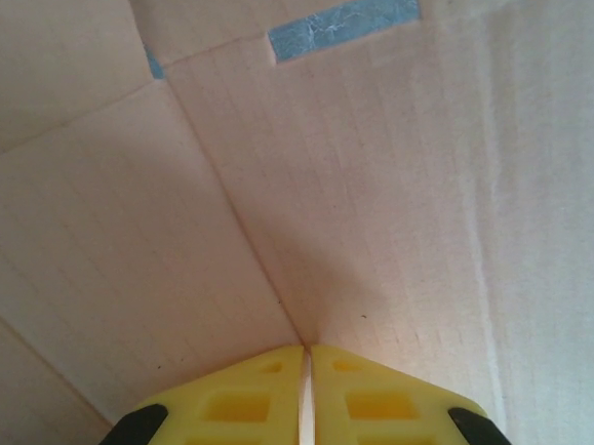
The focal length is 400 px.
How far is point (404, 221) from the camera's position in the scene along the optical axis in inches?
3.07

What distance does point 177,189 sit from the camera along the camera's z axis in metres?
0.069

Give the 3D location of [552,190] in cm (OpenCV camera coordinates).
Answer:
(5.0, -0.6, 7.7)

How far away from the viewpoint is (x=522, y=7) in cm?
6.1

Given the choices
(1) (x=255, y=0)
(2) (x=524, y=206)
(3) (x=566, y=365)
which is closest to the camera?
(1) (x=255, y=0)

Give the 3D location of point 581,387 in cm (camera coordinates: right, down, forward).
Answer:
(7.8, 4.5, 10.9)

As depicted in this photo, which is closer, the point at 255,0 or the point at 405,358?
the point at 255,0

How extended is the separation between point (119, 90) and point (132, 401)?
0.209 feet

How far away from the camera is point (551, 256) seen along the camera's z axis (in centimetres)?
8.6

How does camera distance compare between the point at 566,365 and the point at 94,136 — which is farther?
the point at 566,365

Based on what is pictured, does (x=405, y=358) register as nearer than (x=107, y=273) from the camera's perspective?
No

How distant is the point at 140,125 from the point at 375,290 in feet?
0.181

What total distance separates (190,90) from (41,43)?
0.069ft

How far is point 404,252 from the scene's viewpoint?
0.081m

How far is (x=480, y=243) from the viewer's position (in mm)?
82

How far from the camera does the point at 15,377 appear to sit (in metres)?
0.077

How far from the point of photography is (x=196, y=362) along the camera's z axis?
3.36 inches

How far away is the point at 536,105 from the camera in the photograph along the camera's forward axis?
0.069m

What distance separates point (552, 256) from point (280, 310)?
59mm

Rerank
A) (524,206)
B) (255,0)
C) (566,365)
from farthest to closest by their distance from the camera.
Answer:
(566,365) → (524,206) → (255,0)

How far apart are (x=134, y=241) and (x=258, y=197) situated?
0.023 metres

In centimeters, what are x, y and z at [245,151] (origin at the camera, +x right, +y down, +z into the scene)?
(-0.9, -1.2, 6.8)
